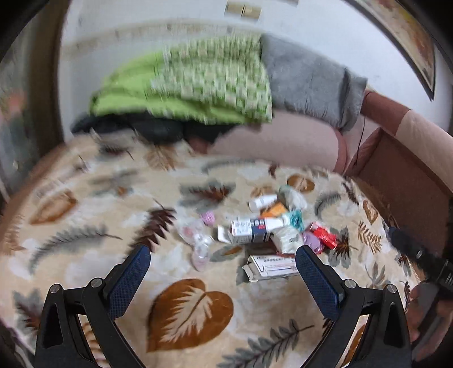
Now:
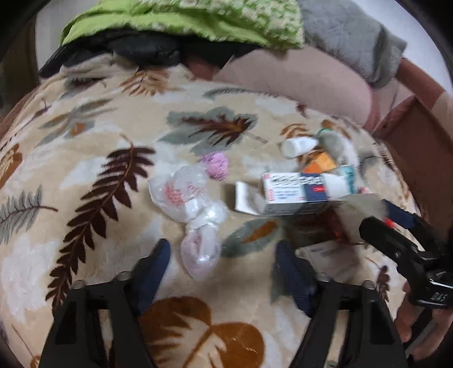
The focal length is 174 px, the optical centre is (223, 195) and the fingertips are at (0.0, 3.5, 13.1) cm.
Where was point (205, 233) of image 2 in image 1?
[202, 247]
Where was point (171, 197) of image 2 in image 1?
[188, 233]
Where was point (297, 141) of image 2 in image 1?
[259, 200]
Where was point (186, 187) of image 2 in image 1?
[194, 228]
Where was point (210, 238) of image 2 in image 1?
[205, 251]
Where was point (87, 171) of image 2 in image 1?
[139, 219]
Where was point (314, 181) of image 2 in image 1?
[260, 223]
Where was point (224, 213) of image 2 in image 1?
[212, 241]
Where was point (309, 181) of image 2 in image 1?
[257, 223]
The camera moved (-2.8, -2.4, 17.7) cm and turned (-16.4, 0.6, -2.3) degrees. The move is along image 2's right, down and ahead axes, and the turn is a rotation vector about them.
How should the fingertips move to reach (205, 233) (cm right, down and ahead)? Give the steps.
Same point in image 1: (202, 247)
Lens distortion: too large to triangulate
Estimated depth ≈ 13.4 cm
Right of the camera = (x - centre x) · depth / focal length = (205 - 223) · 13.4 / 174 = -1.4 cm
Down from the camera = (y - centre y) · depth / focal length = (233 - 195) · 13.4 / 174 = 2.9 cm
From the fingertips = (right, down, depth) - fingertips = (-1.4, 2.9, 13.4) - (0.0, 3.5, 13.1) = (-1.4, -0.6, 0.3) cm
Between the fingers? yes
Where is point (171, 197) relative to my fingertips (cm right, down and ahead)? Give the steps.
Same point in image 1: (188, 233)
Lens distortion: too large to triangulate
Estimated depth ≈ 13.5 cm
Right of the camera = (x - centre x) · depth / focal length = (171 - 223) · 13.5 / 174 = -4.0 cm
Down from the camera = (y - centre y) · depth / focal length = (197 - 195) · 13.5 / 174 = 0.2 cm
From the fingertips = (right, down, depth) - fingertips = (-4.0, 0.2, 13.5) - (0.0, 3.5, 13.1) = (-4.0, -3.3, 0.4) cm
Between the fingers? no
